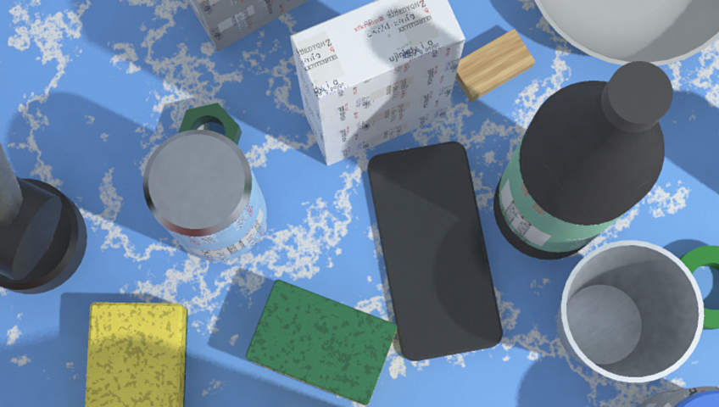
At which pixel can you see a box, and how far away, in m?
(376, 72), 0.710 m

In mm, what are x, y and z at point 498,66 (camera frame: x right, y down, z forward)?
(97, -95, 882)

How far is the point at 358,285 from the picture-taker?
871 mm

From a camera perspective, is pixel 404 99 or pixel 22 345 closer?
pixel 404 99

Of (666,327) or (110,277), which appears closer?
(666,327)

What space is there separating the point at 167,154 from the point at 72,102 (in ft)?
0.537

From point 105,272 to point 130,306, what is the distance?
0.046m

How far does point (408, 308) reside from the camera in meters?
0.860

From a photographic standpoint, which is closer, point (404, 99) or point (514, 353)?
point (404, 99)

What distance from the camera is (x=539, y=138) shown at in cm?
68.5

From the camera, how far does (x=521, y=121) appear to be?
891 mm

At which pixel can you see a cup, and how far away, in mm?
(631,312), 863 mm

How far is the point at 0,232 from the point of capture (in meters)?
0.750

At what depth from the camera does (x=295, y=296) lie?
32.89 inches

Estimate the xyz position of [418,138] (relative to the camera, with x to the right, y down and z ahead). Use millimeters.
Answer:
(41, -46, 889)

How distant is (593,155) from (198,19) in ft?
1.179

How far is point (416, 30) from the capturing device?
71.4 cm

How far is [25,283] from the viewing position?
2.748 ft

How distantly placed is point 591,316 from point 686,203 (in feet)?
0.346
